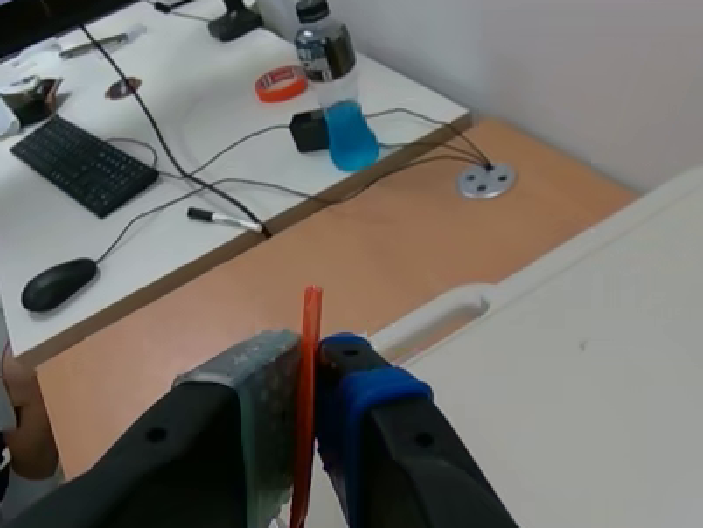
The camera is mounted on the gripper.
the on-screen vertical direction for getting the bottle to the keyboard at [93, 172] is down
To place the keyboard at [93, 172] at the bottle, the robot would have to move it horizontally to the right in the image.
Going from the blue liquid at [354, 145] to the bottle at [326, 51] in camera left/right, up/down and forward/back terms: 0.030m to the left, 0.084m up and 0.110m back.
